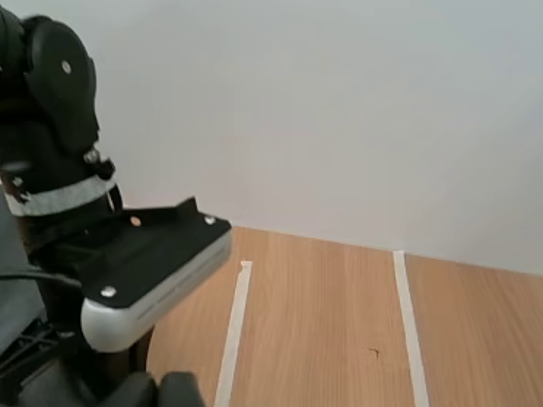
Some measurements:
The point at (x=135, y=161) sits 59.6 centimeters from the camera.
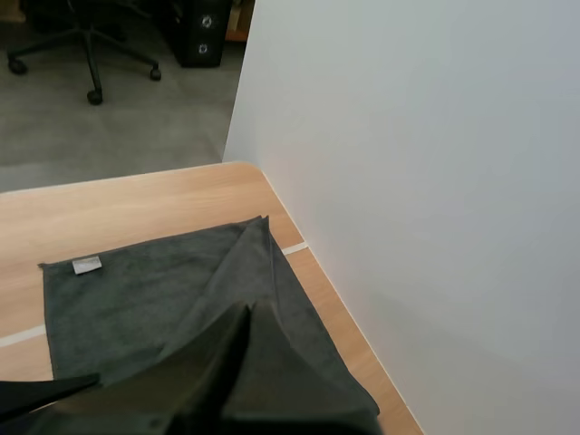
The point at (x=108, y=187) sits 56.5 centimeters from the camera.
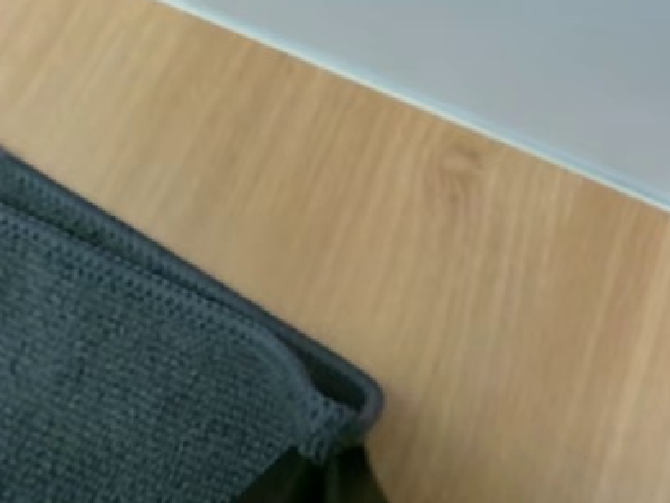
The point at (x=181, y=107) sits 15.1 centimeters from the camera.
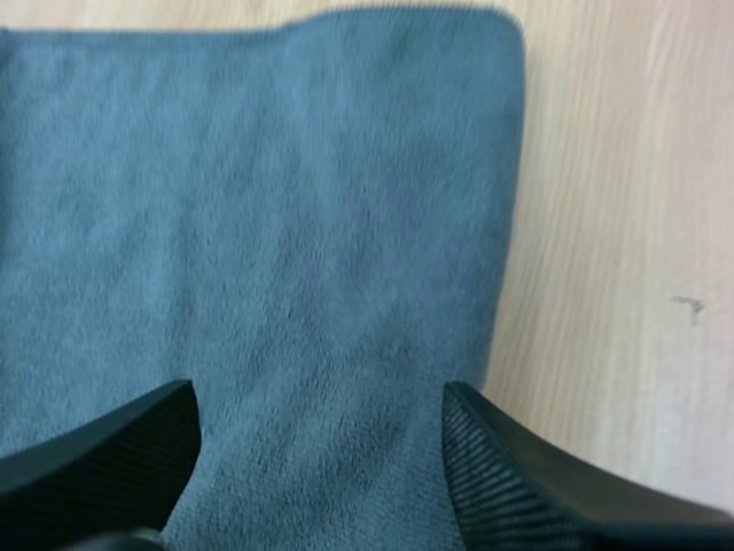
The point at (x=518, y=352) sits 17.8 centimeters from the camera.
